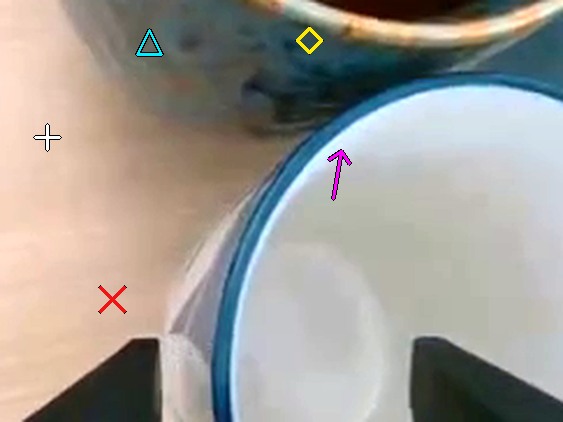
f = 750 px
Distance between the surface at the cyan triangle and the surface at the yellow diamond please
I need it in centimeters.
approx 3.3 centimeters
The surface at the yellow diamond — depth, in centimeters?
10.5 centimeters from the camera.
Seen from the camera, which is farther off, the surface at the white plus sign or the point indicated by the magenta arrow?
My answer is the surface at the white plus sign.
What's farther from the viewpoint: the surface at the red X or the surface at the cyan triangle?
The surface at the red X lies farther out.
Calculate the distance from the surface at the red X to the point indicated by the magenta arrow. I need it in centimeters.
That's roughly 10.2 centimeters.
